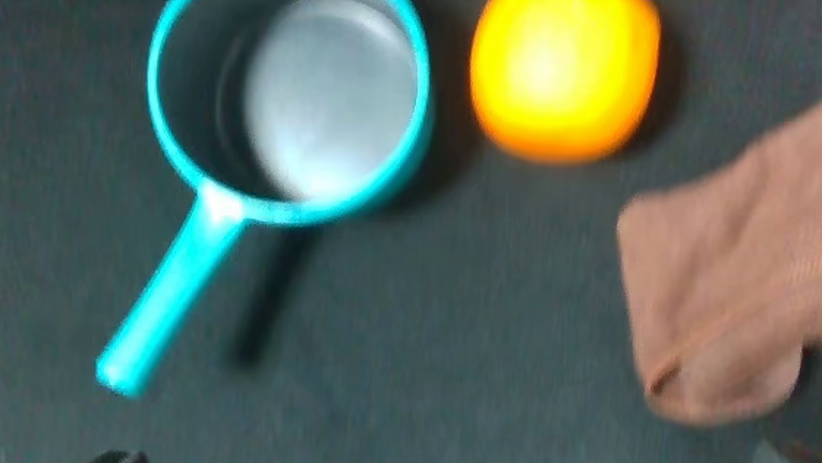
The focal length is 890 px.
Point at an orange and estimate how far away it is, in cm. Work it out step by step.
Position in the image: (566, 37)
Edges: (471, 59), (657, 59)
Span in pixels = 657 − 471 = 186 px
Actual span ≈ 7.5 cm
Distance from the camera = focal length × actual span ÷ span in pixels = 890 × 7.5 ÷ 186 = 35.9 cm
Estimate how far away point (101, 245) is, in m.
0.423
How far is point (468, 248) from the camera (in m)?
0.398
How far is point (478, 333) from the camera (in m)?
0.397
